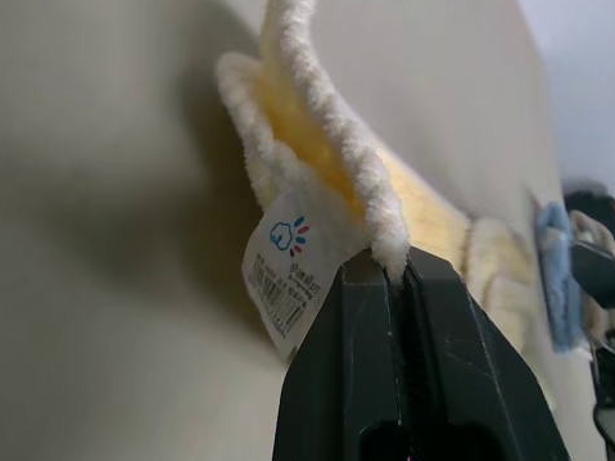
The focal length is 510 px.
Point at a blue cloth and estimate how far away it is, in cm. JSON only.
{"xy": [554, 229], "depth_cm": 55.4}
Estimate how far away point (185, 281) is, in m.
0.12
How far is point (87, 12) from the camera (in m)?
0.11
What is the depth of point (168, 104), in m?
0.13
